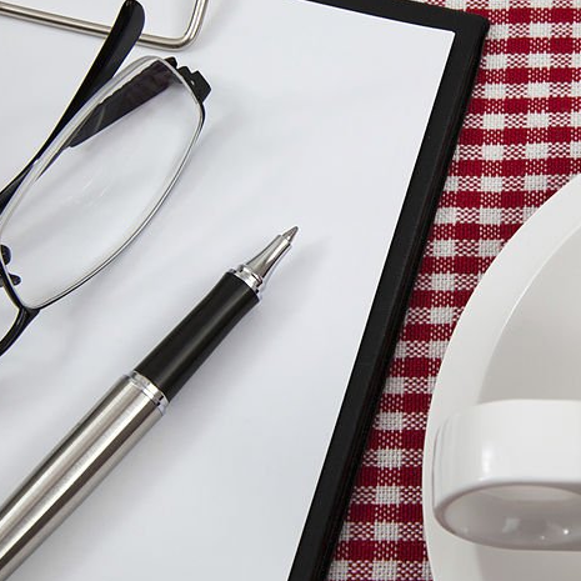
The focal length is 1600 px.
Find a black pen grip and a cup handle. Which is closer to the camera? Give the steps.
Black pen grip: at (198, 335), depth ≈ 32.5 cm
Cup handle: at (526, 481), depth ≈ 24.6 cm
Depths: 24.6 < 32.5
Closer to the camera: cup handle
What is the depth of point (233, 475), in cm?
32.4
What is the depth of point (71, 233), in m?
0.347
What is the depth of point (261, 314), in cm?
33.6
